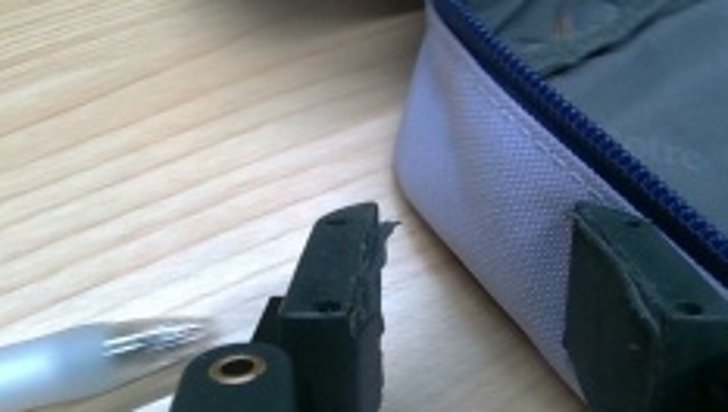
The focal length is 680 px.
- Which object lies further away from the lens, the spot at column 26, row 76 or the spot at column 495, row 329?
A) the spot at column 26, row 76 B) the spot at column 495, row 329
- A
- Going by depth from the camera, is the spot at column 626, row 273 the nearer one relative to the spot at column 501, row 85?
A) No B) Yes
- B
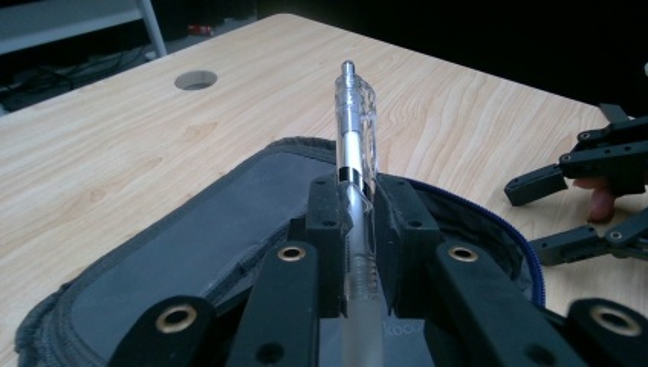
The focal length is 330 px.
- Which object lies further away from the lens, the spot at column 87, row 17 or the spot at column 60, row 292?
A) the spot at column 60, row 292 B) the spot at column 87, row 17
- B
- Going by depth from the camera, is the spot at column 292, row 84 the nearer one relative to the spot at column 126, row 49?
A) Yes B) No
- A
